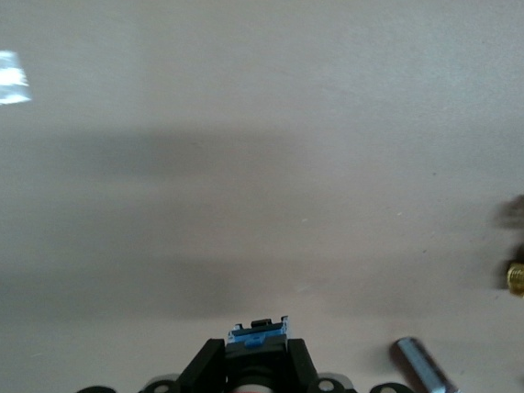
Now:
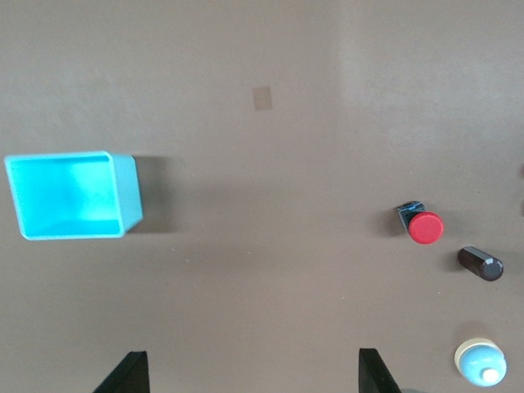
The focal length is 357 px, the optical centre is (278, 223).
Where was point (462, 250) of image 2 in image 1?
[398, 347]
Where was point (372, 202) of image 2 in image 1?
[240, 269]
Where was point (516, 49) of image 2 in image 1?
out of view
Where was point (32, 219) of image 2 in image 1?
out of view
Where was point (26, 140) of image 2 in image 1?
out of view
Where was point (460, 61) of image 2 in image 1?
[389, 8]
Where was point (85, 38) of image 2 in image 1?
out of view
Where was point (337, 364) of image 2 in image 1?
out of view
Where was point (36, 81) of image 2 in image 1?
out of view
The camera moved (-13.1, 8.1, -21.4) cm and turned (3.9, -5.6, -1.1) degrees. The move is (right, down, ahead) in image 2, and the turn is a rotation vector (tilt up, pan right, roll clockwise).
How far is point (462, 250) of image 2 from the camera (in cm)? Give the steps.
Match in image 1: (398, 347)
Lens distortion: small
Without the rotation = (398, 347) rotated by (-3.9, 5.6, 1.1) degrees = (439, 383)
Parallax in y = 383 − 250 = 133 px
Pixels from centre = 383 − 223 = 160 px
Depth = (focal length × move down − pixels from centre × move ahead) ÷ parallax = (357 × 8.1 − 160 × (-21.4)) ÷ 133 = (2891.7 − (-3424)) ÷ 133 = 6315.7 ÷ 133 = 47.5 cm
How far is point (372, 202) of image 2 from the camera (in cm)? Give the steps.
Match in image 1: (240, 269)
Lens distortion: small
Without the rotation = (240, 269) rotated by (-3.9, 5.6, 1.1) degrees = (274, 293)
Parallax in x = 274 − 372 = -98 px
Pixels from centre = 274 − 278 = -4 px
Depth = (focal length × move right − pixels from centre × move ahead) ÷ parallax = (357 × (-13.1) − (-4) × (-21.4)) ÷ (-98) = (-4676.7 − 85.6) ÷ (-98) = -4762.3 ÷ (-98) = 48.6 cm
